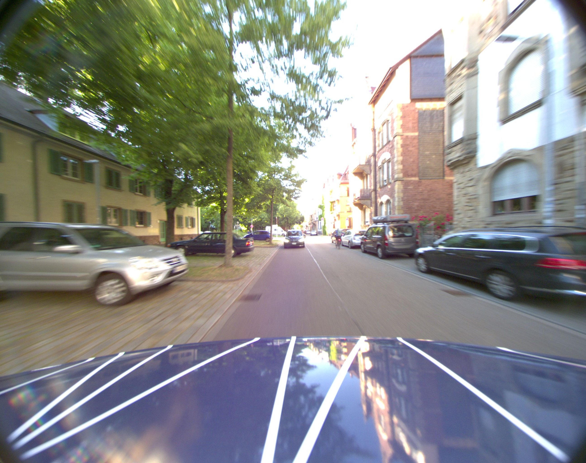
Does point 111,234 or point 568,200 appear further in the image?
point 568,200

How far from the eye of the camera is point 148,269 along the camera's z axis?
4.18 m

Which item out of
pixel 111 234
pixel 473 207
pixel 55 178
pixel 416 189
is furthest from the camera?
pixel 416 189

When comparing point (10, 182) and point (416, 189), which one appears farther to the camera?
point (416, 189)

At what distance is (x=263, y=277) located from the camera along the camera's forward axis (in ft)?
24.4

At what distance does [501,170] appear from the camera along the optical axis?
812 cm

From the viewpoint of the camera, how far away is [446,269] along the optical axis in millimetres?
5834

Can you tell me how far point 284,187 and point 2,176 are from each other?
1530 centimetres

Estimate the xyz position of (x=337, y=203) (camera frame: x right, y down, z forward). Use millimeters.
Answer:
(9473, -6530, 44617)

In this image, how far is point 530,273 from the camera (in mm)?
3754

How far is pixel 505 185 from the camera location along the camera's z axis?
8.09m

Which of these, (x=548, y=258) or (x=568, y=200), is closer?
(x=548, y=258)

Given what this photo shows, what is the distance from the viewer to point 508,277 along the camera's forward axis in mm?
4182

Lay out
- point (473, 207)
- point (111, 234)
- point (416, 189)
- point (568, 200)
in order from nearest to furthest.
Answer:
point (111, 234) → point (568, 200) → point (473, 207) → point (416, 189)

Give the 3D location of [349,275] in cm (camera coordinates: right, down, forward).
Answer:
(201, 152, 752)

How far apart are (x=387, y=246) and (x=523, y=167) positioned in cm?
546

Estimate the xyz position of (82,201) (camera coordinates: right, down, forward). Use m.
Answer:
(-13.40, -2.06, 13.03)

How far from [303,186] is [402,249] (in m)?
13.5

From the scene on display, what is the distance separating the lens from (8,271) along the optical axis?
3.86 m

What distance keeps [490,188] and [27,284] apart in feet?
46.9

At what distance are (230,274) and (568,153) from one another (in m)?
11.0

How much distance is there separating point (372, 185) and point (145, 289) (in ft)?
68.0

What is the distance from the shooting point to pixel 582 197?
575 centimetres
